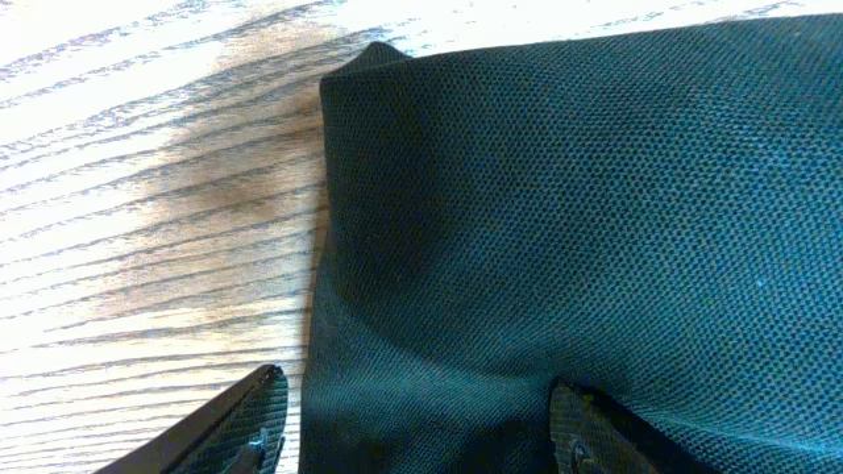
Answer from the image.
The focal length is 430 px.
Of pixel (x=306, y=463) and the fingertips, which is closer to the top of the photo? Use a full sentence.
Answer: The fingertips are closer to the top edge than pixel (x=306, y=463).
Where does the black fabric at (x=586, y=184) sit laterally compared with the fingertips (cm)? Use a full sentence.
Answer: Measured sideways from the fingers, the position of the black fabric at (x=586, y=184) is 2.8cm to the right.
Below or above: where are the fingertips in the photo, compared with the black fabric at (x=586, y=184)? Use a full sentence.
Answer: The fingertips appear below the black fabric at (x=586, y=184) in the photo.
